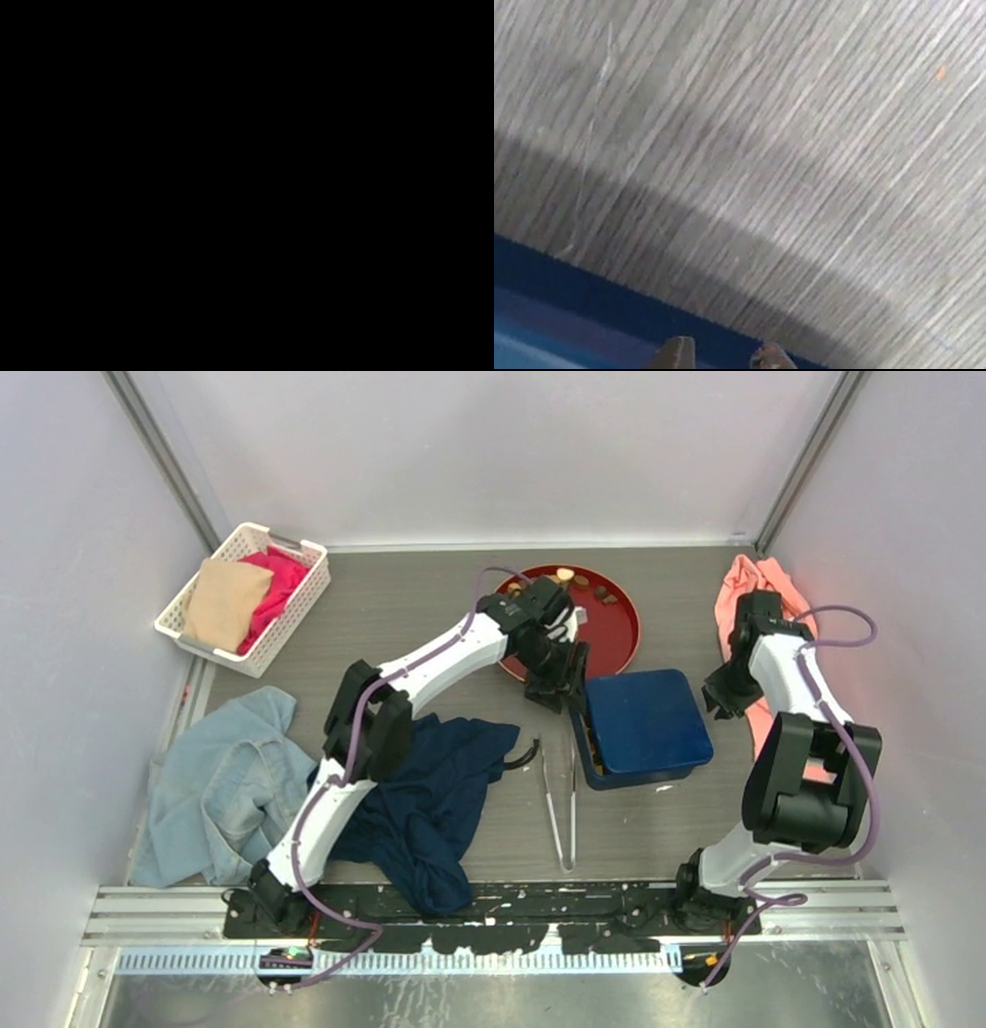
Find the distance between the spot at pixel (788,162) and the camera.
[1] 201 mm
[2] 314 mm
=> [1] 201 mm
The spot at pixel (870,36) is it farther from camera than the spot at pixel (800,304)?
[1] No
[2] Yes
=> [1] No
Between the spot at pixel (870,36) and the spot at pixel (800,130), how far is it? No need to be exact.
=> 30 mm
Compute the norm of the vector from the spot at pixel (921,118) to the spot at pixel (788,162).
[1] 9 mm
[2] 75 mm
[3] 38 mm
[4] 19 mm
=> [3] 38 mm
